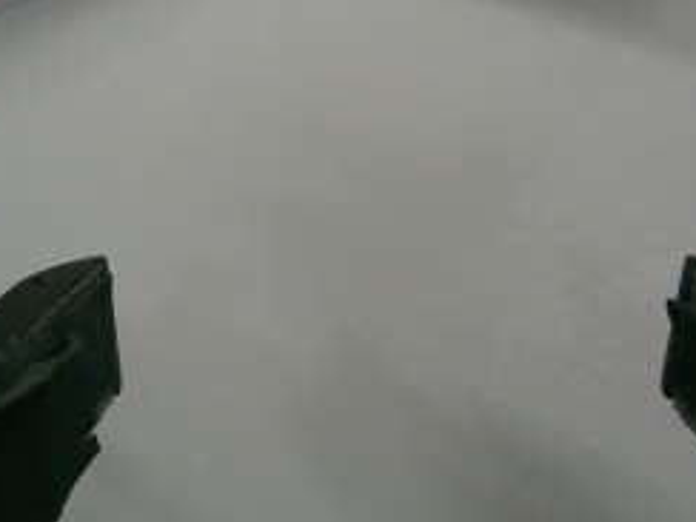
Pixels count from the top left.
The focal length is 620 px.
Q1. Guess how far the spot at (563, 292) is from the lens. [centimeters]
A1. Approx. 15.3 centimetres.

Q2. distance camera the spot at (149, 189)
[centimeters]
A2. Approx. 17.4 centimetres.

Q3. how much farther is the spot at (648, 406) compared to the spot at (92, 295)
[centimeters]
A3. Approx. 5.5 centimetres.

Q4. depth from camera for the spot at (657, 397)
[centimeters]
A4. Approx. 13.8 centimetres.

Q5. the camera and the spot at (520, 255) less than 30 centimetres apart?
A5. Yes.

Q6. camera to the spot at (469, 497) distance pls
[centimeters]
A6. Approx. 12.9 centimetres.

